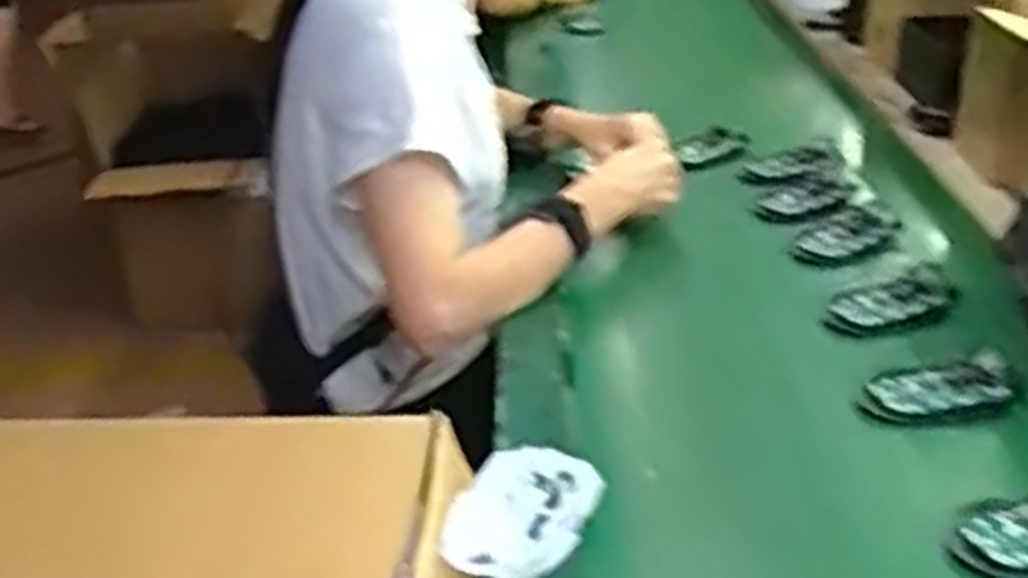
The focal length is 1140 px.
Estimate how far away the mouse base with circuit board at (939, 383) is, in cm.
80.3
